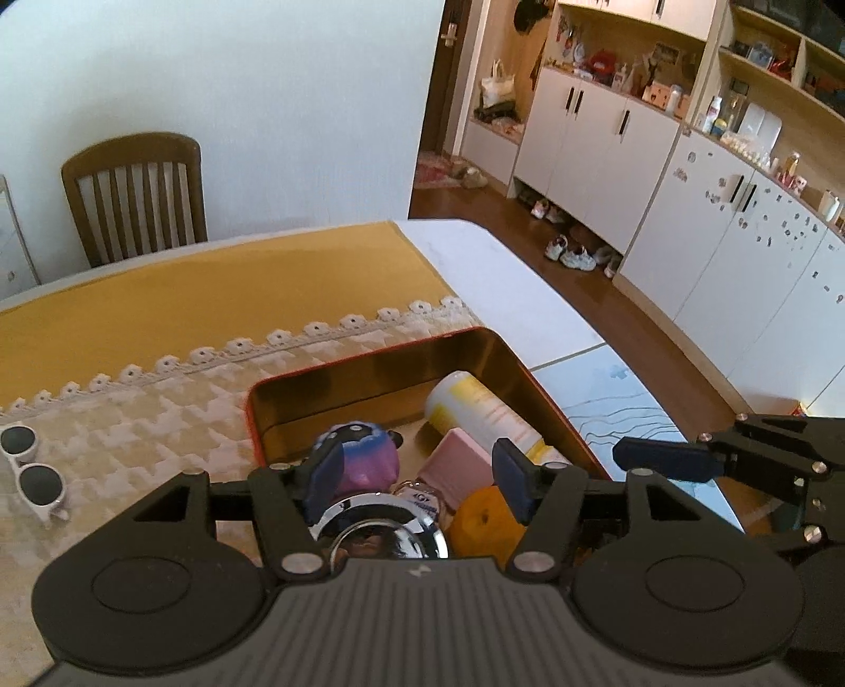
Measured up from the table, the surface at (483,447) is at four centimetres.
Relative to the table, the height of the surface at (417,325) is zero centimetres.
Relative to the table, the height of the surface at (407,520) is six centimetres.
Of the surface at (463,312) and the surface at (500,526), the surface at (500,526) is higher.
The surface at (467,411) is five centimetres above the table.
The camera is twenty-four centimetres above the table.
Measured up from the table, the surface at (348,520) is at six centimetres.
